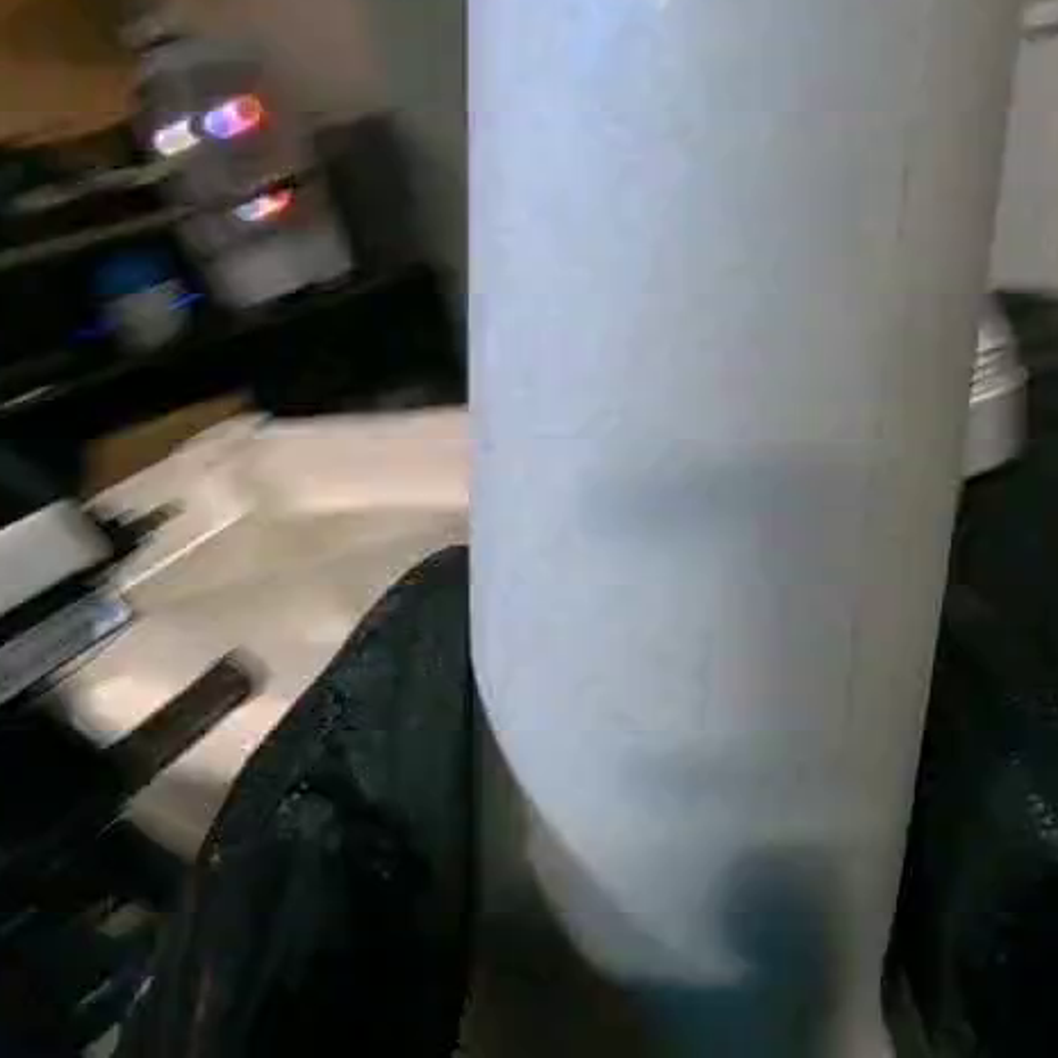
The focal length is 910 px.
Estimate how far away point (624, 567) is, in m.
0.062
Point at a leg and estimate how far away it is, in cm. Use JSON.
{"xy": [720, 469], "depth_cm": 5.9}
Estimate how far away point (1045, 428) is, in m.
0.432
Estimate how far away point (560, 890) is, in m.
0.070
